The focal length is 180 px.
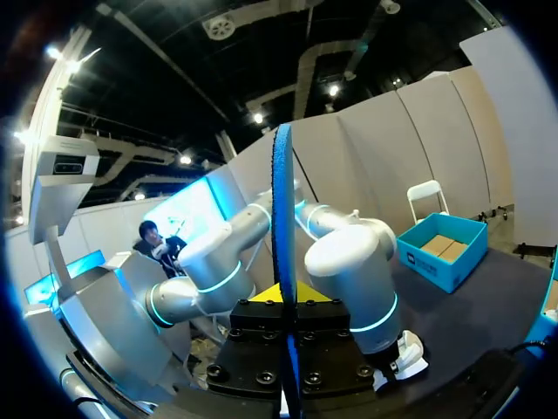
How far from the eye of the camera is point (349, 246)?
18.6cm

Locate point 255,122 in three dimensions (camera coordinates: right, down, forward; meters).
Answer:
(-1.096, -2.798, 5.003)

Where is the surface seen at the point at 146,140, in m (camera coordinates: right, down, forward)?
(-3.808, -1.963, 3.397)

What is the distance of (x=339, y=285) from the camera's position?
0.180 m

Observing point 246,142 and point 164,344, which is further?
point 246,142

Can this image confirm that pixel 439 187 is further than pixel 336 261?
Yes

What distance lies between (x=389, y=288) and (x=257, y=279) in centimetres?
216.0

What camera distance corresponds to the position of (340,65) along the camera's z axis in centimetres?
366.6

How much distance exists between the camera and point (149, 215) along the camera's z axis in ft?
5.627

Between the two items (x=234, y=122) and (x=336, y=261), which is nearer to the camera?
(x=336, y=261)

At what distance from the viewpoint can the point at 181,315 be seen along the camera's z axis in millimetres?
334

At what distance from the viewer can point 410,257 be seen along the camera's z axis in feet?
2.234

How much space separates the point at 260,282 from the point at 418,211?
6.946 feet

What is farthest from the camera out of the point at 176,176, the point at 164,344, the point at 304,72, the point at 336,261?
the point at 176,176

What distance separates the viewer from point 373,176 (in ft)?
6.258

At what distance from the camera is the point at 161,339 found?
11.97 inches

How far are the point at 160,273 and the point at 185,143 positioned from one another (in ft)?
17.949

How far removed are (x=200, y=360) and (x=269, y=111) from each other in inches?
231.74

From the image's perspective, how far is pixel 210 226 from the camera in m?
1.889

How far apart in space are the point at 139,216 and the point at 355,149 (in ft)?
12.173

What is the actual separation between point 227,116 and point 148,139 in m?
2.324

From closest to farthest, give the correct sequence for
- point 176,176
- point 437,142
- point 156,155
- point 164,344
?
point 164,344 → point 437,142 → point 156,155 → point 176,176

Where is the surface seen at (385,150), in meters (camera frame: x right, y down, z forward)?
(1.058, -0.720, 1.772)
